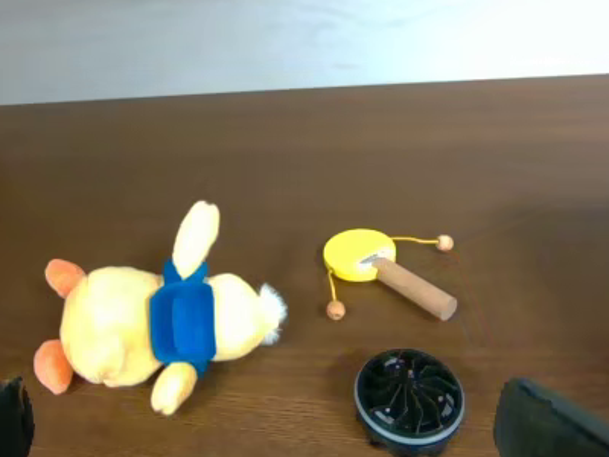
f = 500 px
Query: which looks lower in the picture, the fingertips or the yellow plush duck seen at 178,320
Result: the fingertips
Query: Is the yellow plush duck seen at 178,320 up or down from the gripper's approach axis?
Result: down
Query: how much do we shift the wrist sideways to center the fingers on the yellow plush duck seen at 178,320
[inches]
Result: left by 1.8 inches
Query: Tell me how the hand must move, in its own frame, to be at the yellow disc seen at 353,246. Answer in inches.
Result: right by 2.4 inches, down by 3.5 inches and forward by 9.3 inches
